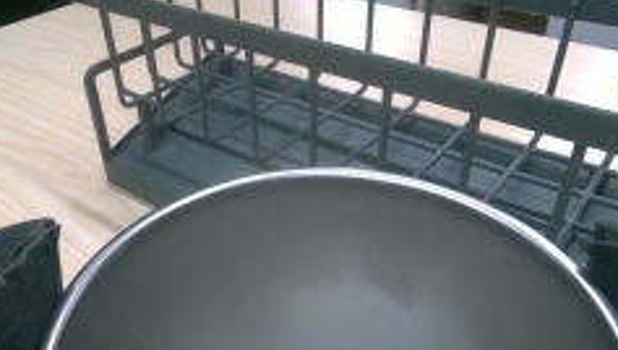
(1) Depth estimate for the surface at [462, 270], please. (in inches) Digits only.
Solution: 3.8
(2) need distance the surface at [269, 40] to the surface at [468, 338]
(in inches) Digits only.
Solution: 4.6
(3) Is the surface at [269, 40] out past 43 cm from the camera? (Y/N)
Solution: N
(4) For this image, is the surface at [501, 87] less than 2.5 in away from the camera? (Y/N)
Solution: N
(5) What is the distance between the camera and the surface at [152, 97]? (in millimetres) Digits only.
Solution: 271
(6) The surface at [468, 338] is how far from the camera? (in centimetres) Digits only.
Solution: 9.7
